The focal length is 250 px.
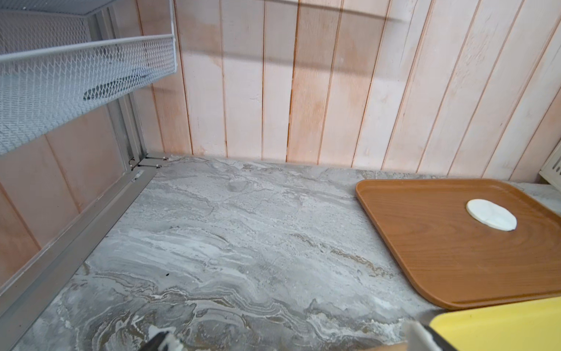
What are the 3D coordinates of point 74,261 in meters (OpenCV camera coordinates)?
(-0.213, 0.084, 0.261)

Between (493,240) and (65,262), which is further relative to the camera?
(493,240)

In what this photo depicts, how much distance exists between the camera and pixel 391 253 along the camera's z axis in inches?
11.21

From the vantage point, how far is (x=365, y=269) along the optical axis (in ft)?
0.864

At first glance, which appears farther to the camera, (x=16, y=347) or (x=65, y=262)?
(x=65, y=262)

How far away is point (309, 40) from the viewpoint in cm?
41.3

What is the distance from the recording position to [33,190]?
0.283m

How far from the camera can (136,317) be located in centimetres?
21.1

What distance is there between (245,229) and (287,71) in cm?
26.3

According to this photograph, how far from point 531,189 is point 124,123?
73.8 centimetres

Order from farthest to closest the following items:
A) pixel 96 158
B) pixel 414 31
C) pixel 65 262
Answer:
pixel 414 31 > pixel 96 158 > pixel 65 262

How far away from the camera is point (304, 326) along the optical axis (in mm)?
207

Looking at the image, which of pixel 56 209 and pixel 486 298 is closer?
pixel 486 298

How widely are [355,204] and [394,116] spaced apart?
20.0 cm

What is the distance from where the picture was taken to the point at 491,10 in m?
0.395

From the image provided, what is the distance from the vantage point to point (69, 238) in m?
0.291

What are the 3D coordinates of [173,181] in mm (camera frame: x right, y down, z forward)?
(-167, 10, 400)

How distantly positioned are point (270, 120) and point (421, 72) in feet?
0.901

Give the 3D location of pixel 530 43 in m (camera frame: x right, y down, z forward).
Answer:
(0.421, -0.207, 0.410)

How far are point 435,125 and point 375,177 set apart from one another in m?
0.159

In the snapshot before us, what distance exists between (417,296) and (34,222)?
1.358ft

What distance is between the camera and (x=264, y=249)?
0.929 ft

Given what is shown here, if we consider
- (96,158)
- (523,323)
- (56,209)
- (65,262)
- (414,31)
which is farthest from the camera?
(414,31)
